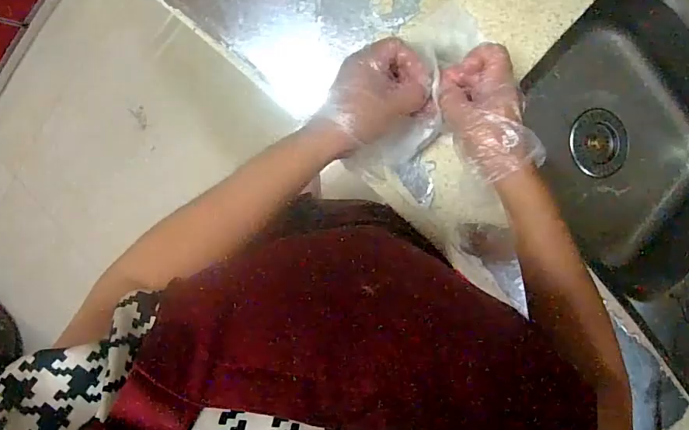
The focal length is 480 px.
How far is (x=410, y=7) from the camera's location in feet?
1.591

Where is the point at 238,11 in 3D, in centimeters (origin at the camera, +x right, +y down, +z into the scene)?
(-11.9, -23.1, 50.0)

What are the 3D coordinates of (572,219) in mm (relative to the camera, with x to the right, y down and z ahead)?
(367, 4, 712)

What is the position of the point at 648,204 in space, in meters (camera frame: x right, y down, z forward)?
(0.513, -0.024, 0.692)

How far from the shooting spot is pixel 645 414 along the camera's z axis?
20.89 inches

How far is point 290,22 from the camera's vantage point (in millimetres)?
496

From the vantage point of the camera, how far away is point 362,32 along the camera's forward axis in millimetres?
489

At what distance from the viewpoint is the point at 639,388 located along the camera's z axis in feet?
1.726

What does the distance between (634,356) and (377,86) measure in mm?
475

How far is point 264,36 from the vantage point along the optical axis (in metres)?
0.501

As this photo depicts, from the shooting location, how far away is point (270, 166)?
37.1 cm

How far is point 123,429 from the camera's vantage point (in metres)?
0.163

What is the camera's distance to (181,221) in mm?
350
